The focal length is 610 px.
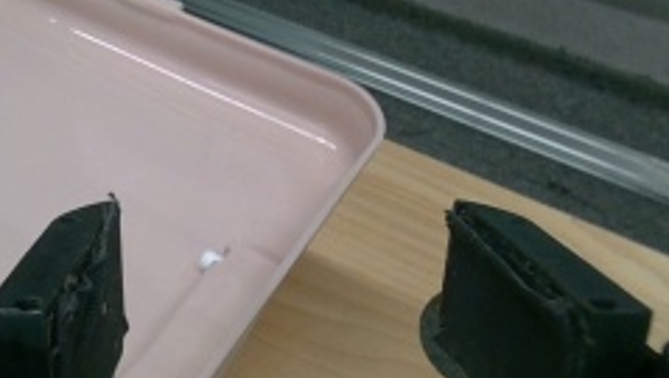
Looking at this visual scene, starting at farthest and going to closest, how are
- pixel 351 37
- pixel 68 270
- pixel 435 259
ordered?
pixel 351 37 > pixel 435 259 > pixel 68 270

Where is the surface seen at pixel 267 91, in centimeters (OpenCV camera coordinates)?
(-2.5, -3.6, 22.1)

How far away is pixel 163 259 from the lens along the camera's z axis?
177mm

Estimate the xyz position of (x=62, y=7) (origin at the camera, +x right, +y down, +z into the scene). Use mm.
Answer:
(-112, -76, 239)

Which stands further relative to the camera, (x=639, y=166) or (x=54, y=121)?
(x=639, y=166)

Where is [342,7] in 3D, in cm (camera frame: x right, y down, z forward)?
(1.3, -38.8, 132.9)

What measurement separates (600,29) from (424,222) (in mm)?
1194

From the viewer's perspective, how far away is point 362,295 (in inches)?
10.98

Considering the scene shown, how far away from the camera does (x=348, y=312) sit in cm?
27.3

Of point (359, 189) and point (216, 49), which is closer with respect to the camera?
point (216, 49)

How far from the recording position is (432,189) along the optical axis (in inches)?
12.64

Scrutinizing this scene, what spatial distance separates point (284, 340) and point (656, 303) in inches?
6.58

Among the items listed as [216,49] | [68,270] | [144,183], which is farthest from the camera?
[216,49]

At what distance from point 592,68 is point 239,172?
3.973 feet

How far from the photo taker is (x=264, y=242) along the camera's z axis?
0.179 m

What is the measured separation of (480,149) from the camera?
44.57 inches

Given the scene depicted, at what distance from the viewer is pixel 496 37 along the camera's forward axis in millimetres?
1304

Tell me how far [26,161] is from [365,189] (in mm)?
170

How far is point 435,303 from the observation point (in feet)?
0.925

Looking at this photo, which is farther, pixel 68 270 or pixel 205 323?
pixel 205 323

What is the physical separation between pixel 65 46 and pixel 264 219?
0.118 m

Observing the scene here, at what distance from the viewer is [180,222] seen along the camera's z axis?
0.613 feet

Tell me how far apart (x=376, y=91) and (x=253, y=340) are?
970mm
